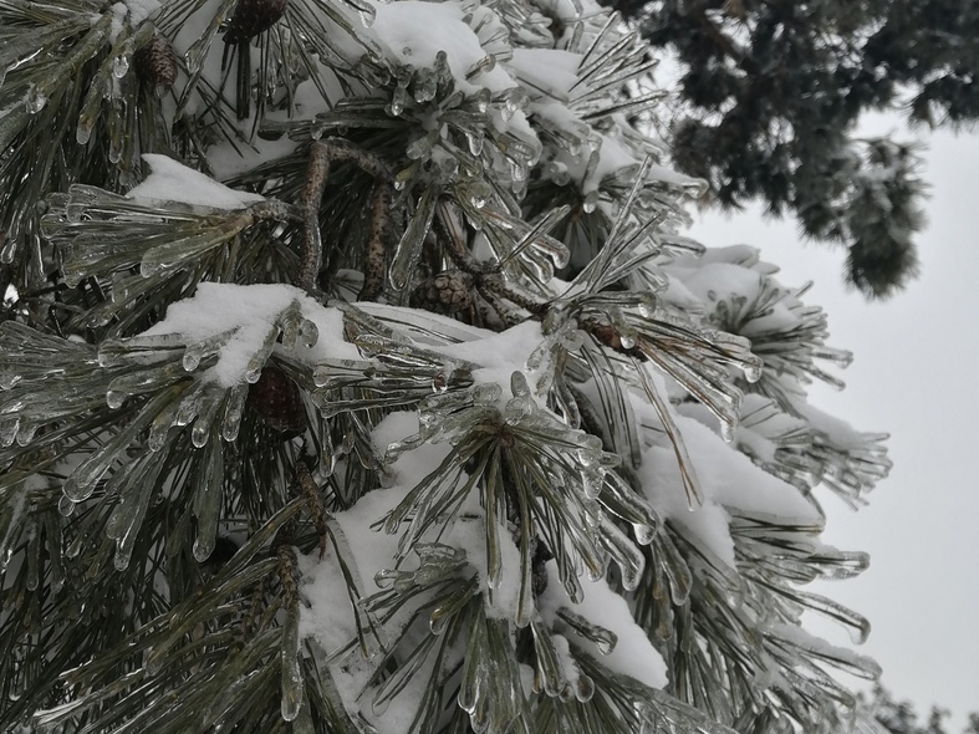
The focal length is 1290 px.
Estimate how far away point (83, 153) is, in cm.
72.8
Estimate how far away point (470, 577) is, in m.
0.608
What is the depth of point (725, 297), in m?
1.083
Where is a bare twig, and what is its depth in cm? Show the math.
Position in the image: (376, 244)
Edges: (370, 300), (383, 182)
Apparent span = sqrt((383 - 370)**2 + (300 - 182)**2) = 119 px
Actual span ~ 6.7 cm
Distance from the camera = focal length * actual span / apparent span = 1290 * 6.7 / 119 = 72.6 cm
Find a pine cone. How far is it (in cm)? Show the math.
Position in the image: (278, 402)
Edges: (260, 372), (297, 434)
Apparent span = sqrt((297 - 260)**2 + (434 - 372)**2) = 72 px
Actual span ~ 3.5 cm
Distance from the camera = focal length * actual span / apparent span = 1290 * 3.5 / 72 = 62.7 cm
